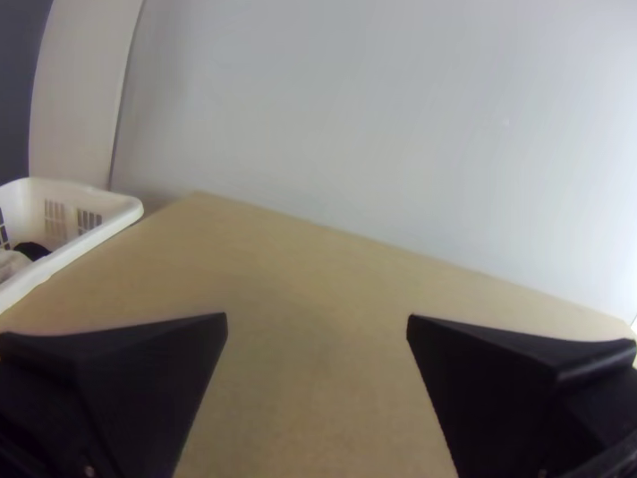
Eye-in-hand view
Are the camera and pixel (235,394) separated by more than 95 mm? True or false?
True.

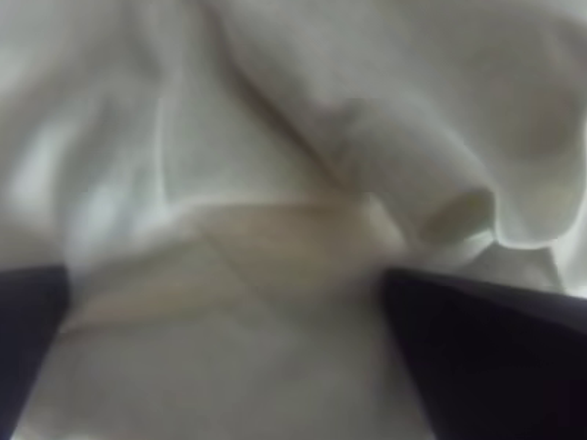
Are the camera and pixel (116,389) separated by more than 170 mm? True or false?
False.

